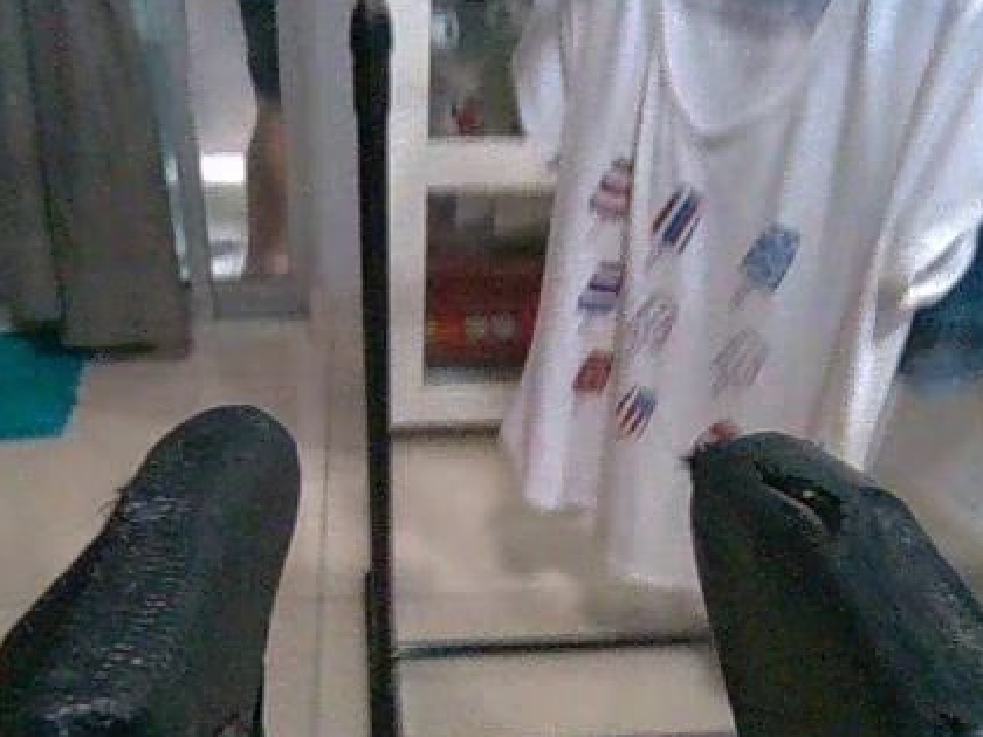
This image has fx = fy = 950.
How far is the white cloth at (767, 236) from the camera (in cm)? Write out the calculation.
Real span ≈ 32.1 cm
Endpoints: (550, 230), (973, 243)
Span in pixels = √((973 - 550)² + (243 - 230)²) = 423 px
Depth = focal length × real span / span in pixels = 950 × 32.1 / 423 = 72.1 cm
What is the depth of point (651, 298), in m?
0.809
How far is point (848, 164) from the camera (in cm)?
65.7
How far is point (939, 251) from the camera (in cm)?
63.7
